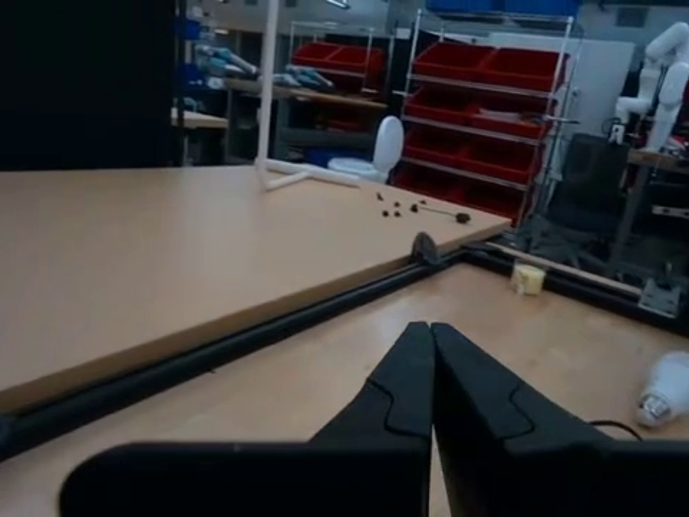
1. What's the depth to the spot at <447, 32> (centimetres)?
343.6 centimetres
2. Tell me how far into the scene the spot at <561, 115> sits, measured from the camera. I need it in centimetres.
305.8 centimetres
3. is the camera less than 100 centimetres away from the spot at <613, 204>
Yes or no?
No
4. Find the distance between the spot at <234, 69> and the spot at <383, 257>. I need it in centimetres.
281.7 centimetres
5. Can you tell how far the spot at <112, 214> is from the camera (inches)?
30.1 inches
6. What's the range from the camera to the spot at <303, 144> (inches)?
110.7 inches
